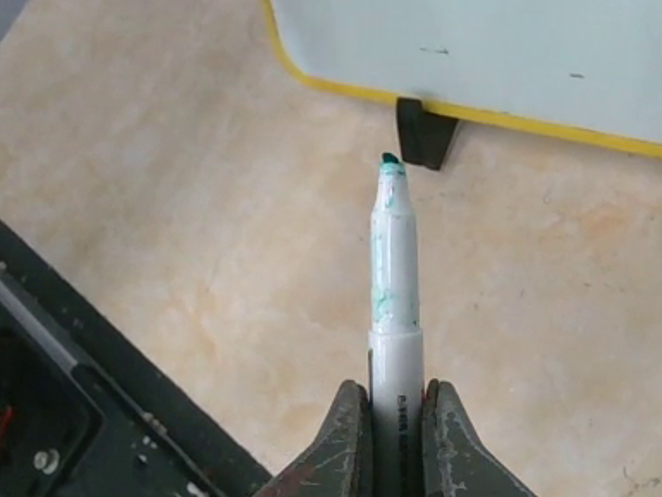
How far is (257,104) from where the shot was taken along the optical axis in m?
0.46

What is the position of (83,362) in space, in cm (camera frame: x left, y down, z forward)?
(14.5, 6.8, 46.0)

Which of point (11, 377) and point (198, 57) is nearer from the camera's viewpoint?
point (11, 377)

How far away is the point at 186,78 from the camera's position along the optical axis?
1.666 feet

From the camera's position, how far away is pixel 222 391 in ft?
1.28

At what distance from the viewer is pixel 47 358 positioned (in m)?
0.47

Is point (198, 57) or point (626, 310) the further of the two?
point (198, 57)

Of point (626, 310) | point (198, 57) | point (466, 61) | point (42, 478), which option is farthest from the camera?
point (198, 57)

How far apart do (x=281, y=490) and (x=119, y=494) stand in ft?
1.12

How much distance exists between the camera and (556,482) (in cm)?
27.9

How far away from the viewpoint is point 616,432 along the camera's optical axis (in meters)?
0.27

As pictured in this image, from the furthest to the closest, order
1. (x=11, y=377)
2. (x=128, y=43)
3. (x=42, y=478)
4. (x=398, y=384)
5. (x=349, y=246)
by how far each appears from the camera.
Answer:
(x=128, y=43) → (x=11, y=377) → (x=42, y=478) → (x=349, y=246) → (x=398, y=384)

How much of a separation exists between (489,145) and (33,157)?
364 mm

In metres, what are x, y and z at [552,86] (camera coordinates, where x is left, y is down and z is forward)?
(-0.090, -0.065, 0.295)

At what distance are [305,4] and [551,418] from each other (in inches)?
8.76

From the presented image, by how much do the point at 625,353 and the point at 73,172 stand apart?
1.312ft

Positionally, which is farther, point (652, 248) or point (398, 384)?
point (652, 248)

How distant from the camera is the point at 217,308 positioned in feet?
1.36

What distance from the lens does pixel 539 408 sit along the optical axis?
293 millimetres

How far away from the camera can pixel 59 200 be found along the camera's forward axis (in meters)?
0.54

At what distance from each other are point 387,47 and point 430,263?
10.1 centimetres

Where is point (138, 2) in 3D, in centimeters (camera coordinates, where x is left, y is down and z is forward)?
(13.8, -17.8, 57.4)

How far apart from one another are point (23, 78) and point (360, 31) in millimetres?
374
